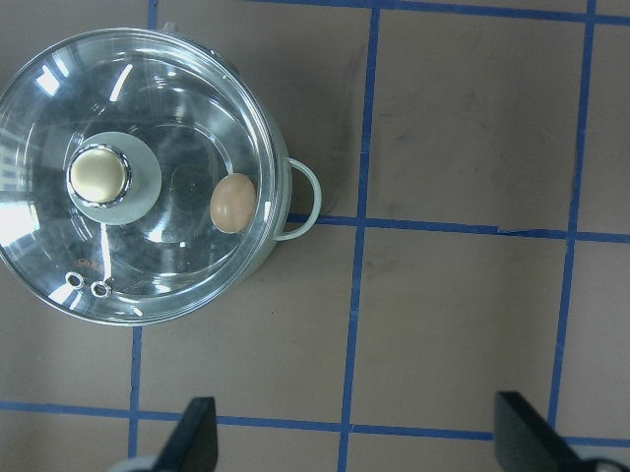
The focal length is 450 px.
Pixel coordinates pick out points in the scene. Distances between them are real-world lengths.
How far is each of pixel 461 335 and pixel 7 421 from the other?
1.748 ft

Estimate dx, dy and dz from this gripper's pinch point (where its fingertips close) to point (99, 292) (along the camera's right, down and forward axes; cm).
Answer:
(-19.9, -0.9, 22.7)

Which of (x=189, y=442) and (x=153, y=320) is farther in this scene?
(x=153, y=320)

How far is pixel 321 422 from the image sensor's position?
0.52m

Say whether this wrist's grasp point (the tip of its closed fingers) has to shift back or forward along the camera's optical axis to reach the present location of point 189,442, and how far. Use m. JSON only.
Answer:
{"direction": "back", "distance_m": 0.044}

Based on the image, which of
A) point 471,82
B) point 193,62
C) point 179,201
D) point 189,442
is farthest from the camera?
point 471,82

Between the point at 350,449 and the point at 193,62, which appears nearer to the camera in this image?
the point at 193,62

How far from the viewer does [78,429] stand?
1.717 ft

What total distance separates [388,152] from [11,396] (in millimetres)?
514

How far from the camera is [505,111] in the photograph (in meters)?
0.50

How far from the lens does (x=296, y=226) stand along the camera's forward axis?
1.665ft

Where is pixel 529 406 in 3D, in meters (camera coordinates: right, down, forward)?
(0.061, 0.051, 0.133)

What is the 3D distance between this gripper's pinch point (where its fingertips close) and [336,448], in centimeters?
41.2

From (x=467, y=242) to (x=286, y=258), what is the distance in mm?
203

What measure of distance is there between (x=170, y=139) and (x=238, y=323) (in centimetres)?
21.3

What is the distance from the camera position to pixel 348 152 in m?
0.50

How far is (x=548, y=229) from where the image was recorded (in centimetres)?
50.9

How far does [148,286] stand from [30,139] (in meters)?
0.16

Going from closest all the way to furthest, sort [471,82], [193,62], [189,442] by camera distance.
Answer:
[189,442] → [193,62] → [471,82]

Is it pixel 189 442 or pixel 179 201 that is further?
pixel 179 201

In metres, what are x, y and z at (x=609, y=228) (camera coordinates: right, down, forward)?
(0.324, -0.005, 0.509)

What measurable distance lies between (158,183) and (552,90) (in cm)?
42.5

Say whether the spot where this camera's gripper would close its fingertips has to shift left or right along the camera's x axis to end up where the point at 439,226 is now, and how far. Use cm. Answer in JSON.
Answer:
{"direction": "right", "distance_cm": 12.2}

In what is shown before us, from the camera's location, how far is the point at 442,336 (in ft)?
1.70

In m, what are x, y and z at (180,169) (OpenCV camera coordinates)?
(-0.144, -0.065, 0.466)

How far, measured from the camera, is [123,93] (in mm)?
428

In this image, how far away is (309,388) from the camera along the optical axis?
520 millimetres
